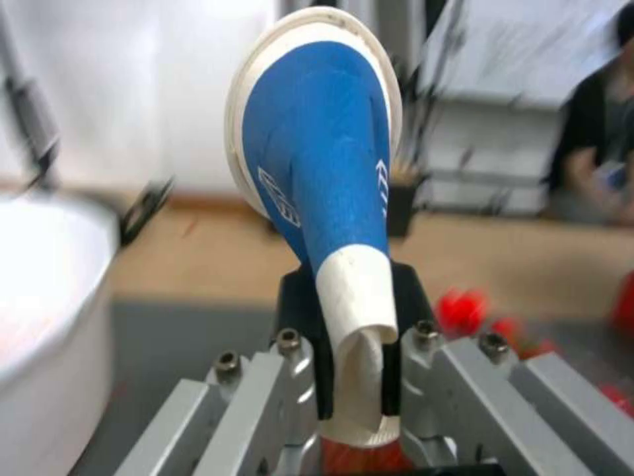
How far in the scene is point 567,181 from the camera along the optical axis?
5.409 feet

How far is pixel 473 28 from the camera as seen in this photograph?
6.906 feet

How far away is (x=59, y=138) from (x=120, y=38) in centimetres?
17.5

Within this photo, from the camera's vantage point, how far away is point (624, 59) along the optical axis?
1494 mm

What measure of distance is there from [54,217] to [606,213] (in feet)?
6.94

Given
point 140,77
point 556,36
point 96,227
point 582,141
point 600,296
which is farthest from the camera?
point 556,36

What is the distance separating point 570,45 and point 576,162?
38.94 inches

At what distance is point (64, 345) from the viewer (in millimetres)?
176

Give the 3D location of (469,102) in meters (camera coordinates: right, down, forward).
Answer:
(1.196, -0.810, 2.460)

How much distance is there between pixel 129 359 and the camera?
0.28m

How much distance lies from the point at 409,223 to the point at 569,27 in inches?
98.18

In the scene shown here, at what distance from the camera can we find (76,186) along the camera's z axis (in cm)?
56.0

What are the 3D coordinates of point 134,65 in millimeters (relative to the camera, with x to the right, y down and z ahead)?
(-288, -211, 502)

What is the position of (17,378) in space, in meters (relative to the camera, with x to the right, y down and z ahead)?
(-0.142, 0.049, 0.151)

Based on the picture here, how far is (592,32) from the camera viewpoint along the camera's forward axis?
213.5 centimetres

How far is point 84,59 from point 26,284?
35.0 centimetres

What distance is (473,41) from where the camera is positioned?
213.2 centimetres

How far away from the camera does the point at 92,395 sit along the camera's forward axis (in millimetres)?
213

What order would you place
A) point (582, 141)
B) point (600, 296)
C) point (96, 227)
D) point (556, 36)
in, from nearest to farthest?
point (96, 227) < point (600, 296) < point (582, 141) < point (556, 36)

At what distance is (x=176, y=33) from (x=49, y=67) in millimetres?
228

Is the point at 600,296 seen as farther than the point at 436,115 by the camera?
No

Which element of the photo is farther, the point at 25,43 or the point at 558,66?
the point at 558,66
